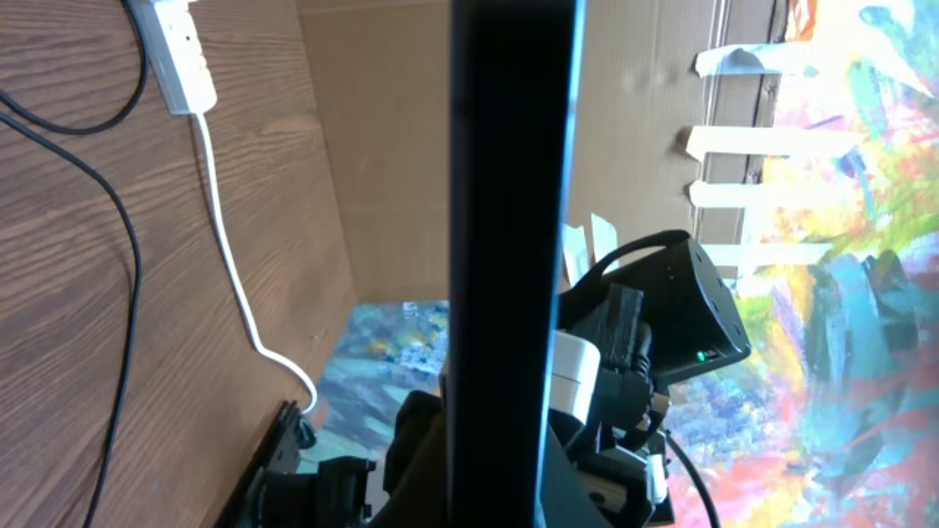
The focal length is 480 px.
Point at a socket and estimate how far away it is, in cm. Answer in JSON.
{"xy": [167, 31], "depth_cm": 45.5}
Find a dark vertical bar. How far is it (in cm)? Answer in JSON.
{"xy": [501, 382], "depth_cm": 5.6}
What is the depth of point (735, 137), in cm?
91.6
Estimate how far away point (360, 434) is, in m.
1.244
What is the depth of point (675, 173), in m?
0.948
